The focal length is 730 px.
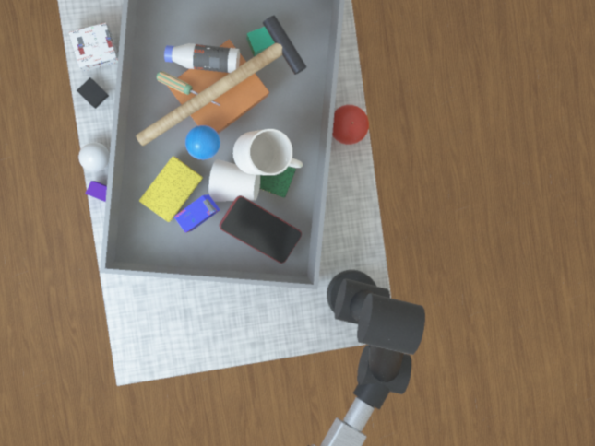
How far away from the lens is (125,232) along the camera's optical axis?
145.5cm

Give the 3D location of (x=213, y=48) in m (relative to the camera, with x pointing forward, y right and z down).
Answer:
(1.345, -0.154, -0.322)

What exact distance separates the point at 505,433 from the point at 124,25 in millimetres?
1842

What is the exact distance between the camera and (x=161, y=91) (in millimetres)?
1446

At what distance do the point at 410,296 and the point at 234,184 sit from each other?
116.3cm

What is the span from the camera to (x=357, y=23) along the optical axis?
7.607 ft

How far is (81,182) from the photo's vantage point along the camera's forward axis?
89.31 inches

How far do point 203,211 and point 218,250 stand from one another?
14.5 cm

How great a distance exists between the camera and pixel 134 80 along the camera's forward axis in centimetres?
144.0

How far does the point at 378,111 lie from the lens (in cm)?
234.1

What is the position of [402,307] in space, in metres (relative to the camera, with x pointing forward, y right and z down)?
(1.124, 0.162, 0.130)

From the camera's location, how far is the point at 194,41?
56.93 inches

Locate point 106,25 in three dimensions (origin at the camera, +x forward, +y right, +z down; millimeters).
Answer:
(1386, -361, -374)

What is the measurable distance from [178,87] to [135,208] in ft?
0.85

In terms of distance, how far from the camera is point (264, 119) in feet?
4.81

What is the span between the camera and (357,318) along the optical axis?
1.27 m

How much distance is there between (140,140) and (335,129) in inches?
14.63
